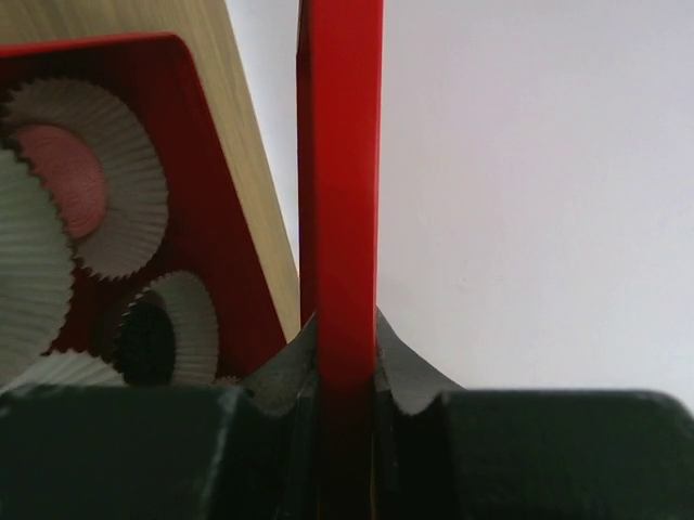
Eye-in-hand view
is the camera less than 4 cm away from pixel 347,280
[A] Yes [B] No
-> [B]
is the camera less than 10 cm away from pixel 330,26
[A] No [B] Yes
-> [B]
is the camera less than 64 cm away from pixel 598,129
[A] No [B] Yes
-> [B]
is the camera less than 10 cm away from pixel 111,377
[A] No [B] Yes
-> [A]
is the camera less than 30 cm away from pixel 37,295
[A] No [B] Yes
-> [B]
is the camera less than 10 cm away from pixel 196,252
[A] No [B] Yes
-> [A]
